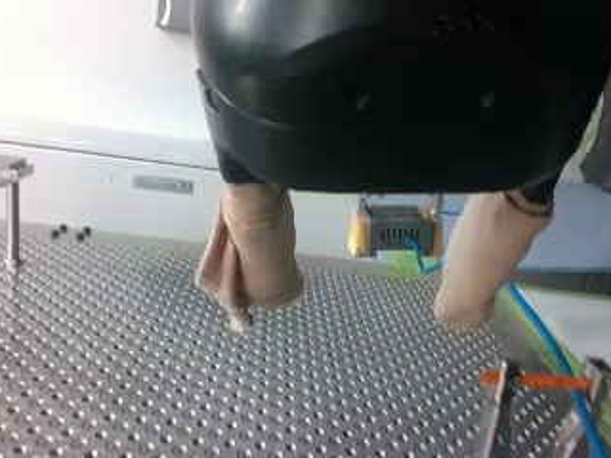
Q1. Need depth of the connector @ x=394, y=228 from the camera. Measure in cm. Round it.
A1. 39 cm.

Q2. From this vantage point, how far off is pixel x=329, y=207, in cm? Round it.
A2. 116 cm.

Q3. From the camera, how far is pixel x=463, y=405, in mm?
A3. 456 mm.

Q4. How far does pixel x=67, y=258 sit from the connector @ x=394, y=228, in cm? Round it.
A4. 44 cm.

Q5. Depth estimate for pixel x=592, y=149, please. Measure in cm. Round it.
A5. 137 cm.

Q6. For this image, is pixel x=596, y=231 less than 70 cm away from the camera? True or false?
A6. False.

